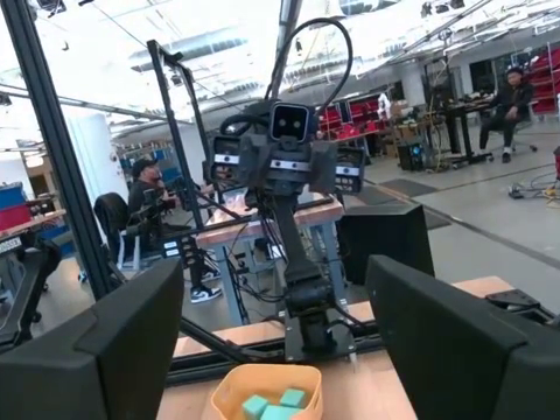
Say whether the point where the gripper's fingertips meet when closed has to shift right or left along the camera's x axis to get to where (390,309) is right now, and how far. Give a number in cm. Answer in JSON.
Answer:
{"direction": "right", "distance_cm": 2.6}

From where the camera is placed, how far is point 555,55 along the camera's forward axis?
16.785 feet

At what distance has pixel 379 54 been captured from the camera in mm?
5295

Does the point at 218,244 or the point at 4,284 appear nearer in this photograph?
the point at 218,244

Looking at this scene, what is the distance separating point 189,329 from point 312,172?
0.393 m

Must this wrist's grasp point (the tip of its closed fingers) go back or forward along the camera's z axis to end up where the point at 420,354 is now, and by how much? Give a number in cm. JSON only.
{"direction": "back", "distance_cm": 2.6}

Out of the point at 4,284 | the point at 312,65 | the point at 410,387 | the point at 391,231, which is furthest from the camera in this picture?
the point at 312,65

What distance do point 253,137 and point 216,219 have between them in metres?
1.738

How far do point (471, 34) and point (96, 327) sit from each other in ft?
20.932

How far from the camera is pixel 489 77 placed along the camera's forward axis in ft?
17.953

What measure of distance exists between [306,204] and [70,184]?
1.447 meters

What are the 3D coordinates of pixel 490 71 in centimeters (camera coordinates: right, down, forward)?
(290.7, -191.9, 547.0)

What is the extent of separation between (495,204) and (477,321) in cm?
453.4

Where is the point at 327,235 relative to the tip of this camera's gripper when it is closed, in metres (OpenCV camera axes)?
(0.234, 0.109, 1.840)

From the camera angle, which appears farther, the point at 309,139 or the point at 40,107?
the point at 40,107

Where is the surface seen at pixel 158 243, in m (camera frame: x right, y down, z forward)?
(-0.703, 0.191, 2.125)

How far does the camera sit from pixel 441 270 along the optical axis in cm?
286.2

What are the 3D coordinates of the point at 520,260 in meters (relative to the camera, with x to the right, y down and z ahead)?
(1.645, 0.348, 2.737)

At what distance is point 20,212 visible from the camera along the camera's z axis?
133.29 inches

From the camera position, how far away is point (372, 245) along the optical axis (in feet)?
8.562

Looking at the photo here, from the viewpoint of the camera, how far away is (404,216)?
2.429 meters

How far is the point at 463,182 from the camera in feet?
16.986

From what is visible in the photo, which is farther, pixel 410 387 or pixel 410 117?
pixel 410 117

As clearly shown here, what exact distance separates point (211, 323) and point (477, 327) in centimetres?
268.6

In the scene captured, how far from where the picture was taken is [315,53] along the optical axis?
509.1 centimetres

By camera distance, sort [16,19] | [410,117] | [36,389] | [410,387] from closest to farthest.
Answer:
[36,389] < [410,387] < [16,19] < [410,117]

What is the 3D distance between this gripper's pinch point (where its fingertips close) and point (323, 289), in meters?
0.582
